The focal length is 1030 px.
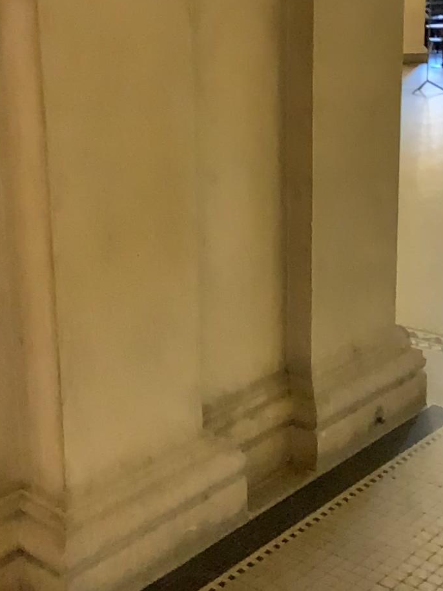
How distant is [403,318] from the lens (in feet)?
15.9

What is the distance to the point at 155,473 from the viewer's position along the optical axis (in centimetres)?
288

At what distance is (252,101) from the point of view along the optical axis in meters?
3.11

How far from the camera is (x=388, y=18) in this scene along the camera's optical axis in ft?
11.2

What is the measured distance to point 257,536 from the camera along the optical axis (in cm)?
302

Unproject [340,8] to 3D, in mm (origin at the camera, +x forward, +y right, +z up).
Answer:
(3226, 379, 913)

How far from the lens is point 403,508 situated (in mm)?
3163

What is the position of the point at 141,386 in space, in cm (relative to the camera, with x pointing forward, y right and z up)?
(283, -22, -25)

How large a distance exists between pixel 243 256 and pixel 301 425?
0.63 metres

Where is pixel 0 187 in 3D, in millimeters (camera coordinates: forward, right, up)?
(2491, -537, 262)

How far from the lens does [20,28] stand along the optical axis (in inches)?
93.1

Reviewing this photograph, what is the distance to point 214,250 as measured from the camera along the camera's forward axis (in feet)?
10.1

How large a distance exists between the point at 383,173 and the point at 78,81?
1.47 meters

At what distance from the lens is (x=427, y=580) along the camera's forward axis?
2788 mm
